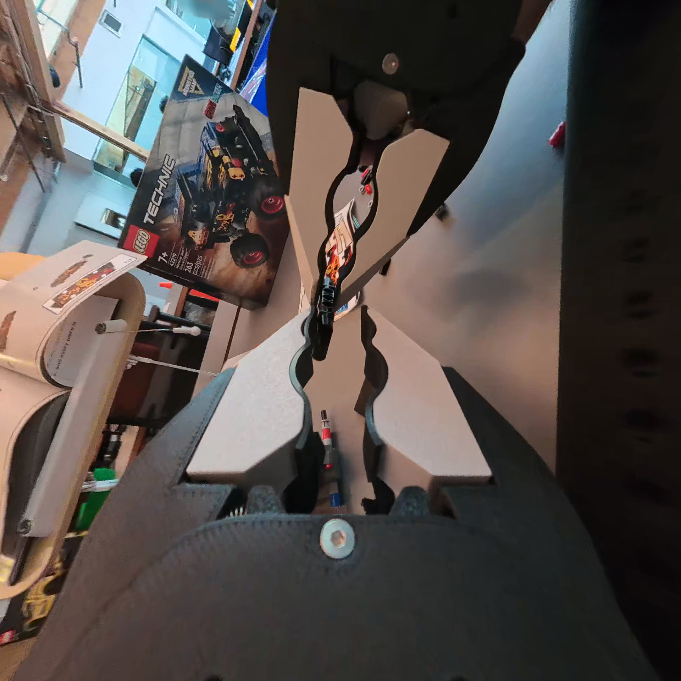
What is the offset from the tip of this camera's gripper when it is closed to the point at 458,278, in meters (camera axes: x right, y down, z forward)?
(0.078, -0.025, 0.037)

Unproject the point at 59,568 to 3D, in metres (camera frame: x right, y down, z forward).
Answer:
(-1.326, 1.077, 1.348)

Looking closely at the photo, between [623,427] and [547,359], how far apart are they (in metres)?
0.045

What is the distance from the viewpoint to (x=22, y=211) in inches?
195.61

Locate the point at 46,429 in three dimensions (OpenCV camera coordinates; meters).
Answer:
(-0.279, 0.084, 0.271)

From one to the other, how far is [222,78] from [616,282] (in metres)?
3.094

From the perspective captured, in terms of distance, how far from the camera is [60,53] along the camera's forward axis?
4690mm

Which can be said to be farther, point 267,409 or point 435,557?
point 267,409

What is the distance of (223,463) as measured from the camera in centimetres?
6.5

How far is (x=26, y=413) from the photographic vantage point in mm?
260

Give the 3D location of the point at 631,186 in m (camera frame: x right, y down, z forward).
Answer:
(0.117, -0.062, 0.115)

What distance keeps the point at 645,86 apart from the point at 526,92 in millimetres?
87

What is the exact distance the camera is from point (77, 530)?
1479 mm

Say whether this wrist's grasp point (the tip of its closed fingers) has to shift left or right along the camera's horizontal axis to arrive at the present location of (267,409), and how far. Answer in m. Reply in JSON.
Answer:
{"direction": "left", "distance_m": 0.020}

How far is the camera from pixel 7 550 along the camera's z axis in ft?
0.854

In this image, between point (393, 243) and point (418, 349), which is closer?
point (418, 349)

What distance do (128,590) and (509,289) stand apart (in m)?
0.186

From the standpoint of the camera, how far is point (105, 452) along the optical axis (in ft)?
6.288

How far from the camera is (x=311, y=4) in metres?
0.096

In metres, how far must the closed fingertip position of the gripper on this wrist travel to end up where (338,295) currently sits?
0.015

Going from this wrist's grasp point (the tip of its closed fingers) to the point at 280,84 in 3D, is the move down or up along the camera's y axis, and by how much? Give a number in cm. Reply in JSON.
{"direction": "up", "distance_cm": 8.4}

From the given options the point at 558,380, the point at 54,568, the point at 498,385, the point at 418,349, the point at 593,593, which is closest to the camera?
the point at 593,593

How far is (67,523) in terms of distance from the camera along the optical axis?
0.932ft

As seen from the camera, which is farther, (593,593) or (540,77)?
(540,77)

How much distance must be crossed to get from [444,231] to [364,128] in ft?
0.318

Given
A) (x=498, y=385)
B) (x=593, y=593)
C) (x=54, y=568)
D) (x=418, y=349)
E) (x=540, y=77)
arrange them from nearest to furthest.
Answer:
1. (x=593, y=593)
2. (x=418, y=349)
3. (x=498, y=385)
4. (x=540, y=77)
5. (x=54, y=568)
